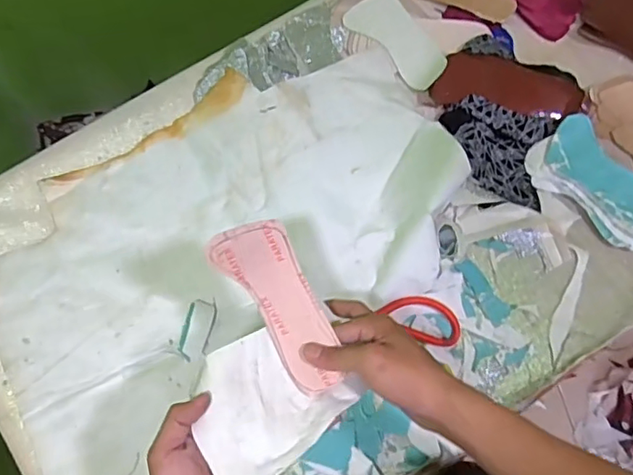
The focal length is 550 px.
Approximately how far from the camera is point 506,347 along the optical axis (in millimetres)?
653

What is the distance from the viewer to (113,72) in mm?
1622

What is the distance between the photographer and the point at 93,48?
157.7cm

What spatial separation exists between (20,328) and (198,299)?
0.208 meters

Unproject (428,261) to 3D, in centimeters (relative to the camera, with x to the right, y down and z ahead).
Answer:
(13.2, 2.8, 65.3)

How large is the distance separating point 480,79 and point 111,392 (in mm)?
595

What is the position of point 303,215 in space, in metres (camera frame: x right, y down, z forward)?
(-0.016, -0.026, 0.661)

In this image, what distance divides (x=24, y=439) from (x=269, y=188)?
0.396 m

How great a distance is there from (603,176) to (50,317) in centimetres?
69.1

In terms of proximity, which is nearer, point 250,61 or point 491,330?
point 491,330

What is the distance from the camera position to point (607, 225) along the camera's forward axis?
0.681 meters

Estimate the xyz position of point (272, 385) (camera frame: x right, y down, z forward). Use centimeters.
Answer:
(-3.6, 12.4, 46.2)

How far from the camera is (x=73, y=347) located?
64.5cm

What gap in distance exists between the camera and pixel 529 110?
2.367 ft

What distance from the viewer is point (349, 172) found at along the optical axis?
69.9cm

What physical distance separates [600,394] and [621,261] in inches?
32.54

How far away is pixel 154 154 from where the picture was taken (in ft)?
2.353

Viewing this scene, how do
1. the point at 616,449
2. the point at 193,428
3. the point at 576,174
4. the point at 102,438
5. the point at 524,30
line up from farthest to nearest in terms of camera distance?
1. the point at 616,449
2. the point at 524,30
3. the point at 576,174
4. the point at 102,438
5. the point at 193,428

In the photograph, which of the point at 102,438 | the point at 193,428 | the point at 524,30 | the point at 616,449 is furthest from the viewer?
the point at 616,449

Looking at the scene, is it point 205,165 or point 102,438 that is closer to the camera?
point 102,438

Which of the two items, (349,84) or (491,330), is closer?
(491,330)

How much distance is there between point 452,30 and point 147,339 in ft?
1.847

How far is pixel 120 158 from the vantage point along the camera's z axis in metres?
0.719
